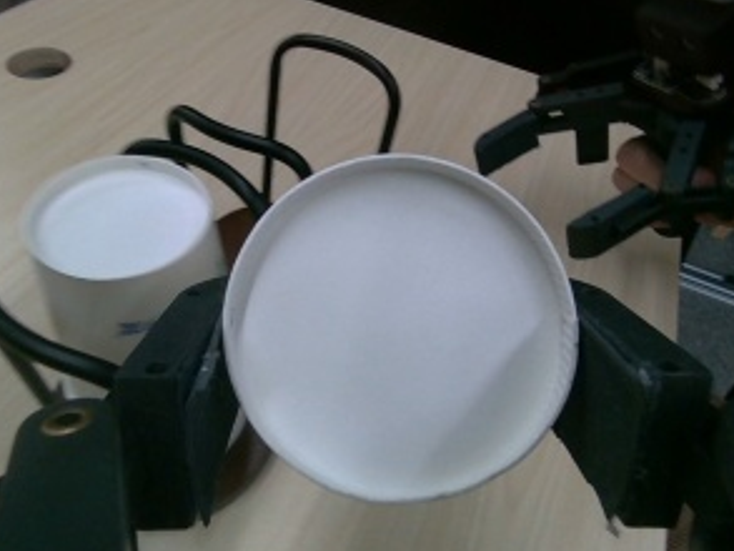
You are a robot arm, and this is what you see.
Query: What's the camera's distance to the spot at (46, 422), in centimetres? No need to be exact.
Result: 6 cm.
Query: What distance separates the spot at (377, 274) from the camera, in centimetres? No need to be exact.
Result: 8 cm.
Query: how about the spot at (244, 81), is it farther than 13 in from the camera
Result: Yes.
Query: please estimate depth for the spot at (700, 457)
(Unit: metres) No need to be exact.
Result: 0.07 m.
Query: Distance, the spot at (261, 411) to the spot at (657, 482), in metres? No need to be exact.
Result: 0.06 m.
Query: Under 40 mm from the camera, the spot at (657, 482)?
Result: No.
